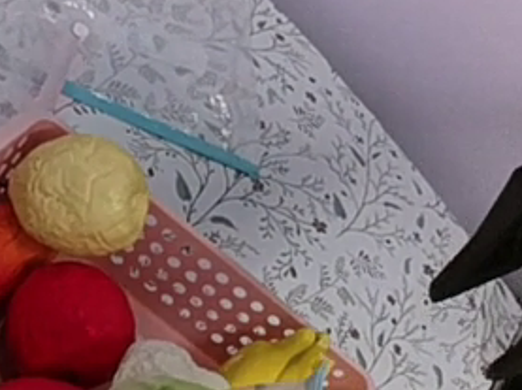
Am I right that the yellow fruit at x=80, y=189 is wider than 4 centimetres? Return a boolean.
True
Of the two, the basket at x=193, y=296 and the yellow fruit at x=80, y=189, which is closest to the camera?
yellow fruit
